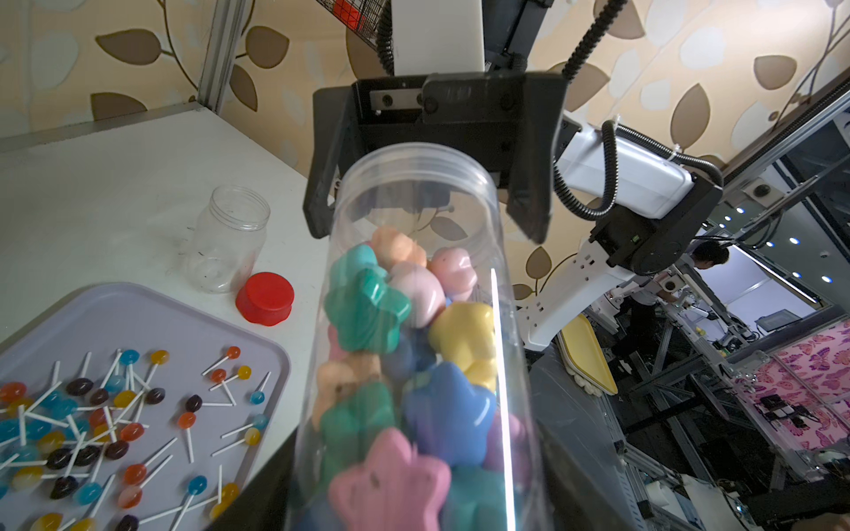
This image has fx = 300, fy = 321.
Operator: From the camera's view, which way would the red lid have to be slid to move it toward the gripper, left or right?
Robot: right
Operator: If the camera were rotated 180 degrees about its viewing axis, would the red lid appear to the right of the gripper?
Robot: yes
Operator: Should the operator aim the camera further right or left to frame the jar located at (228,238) in the middle?
Robot: left
